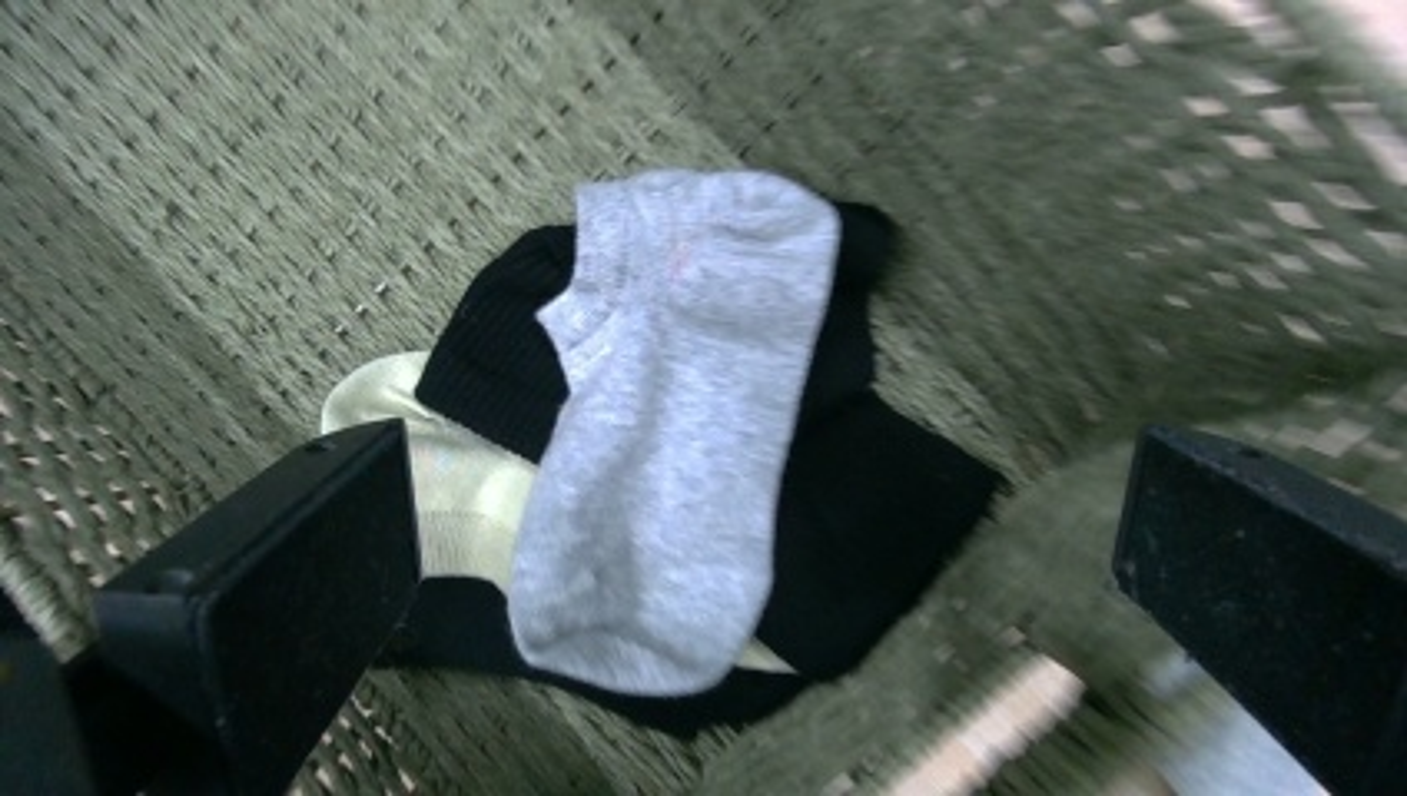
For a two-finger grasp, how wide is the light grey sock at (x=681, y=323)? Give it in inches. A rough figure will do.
2 inches

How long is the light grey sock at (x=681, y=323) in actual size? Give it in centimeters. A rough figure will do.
13 centimeters

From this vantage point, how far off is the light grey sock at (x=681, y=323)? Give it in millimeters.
189 millimeters

